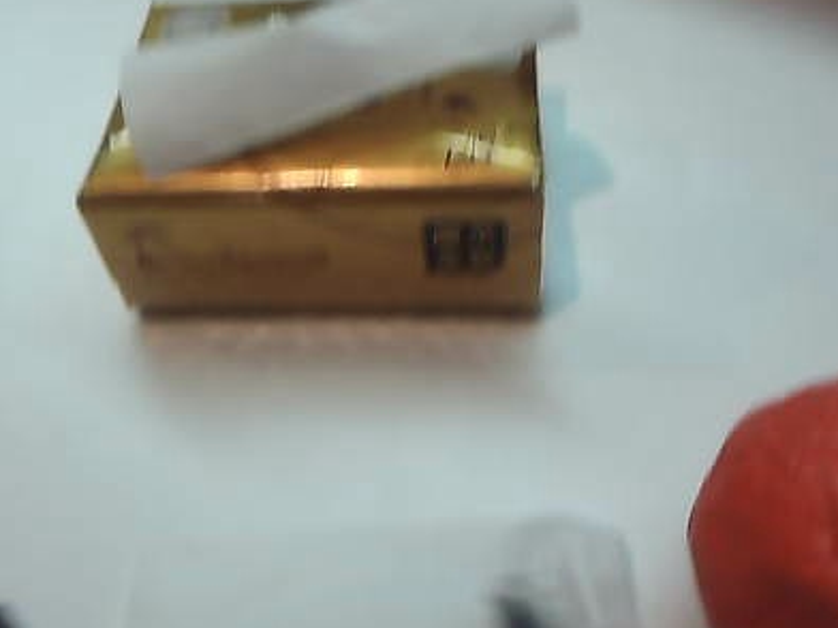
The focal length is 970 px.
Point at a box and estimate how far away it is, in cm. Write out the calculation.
Pixel: (398, 206)
Edges: (86, 181), (541, 181)
Size in the image = 541 − 86 = 455 px
Actual size ≈ 12.8 cm
Depth = focal length × actual size / size in the image = 970 × 12.8 / 455 = 27.3 cm
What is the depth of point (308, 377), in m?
0.298
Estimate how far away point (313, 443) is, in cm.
28.3
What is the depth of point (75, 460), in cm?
28.8
